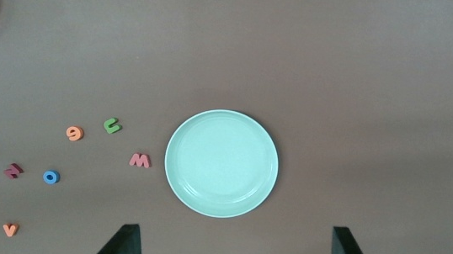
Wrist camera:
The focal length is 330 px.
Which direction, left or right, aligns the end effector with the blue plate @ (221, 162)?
Left, that's it.
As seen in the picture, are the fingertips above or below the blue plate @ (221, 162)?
The fingertips appear below the blue plate @ (221, 162) in the picture.
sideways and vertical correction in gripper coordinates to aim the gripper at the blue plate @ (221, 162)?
Move the gripper 5.5 cm left and 7.4 cm down.
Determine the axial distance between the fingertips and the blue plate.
42.1 cm.
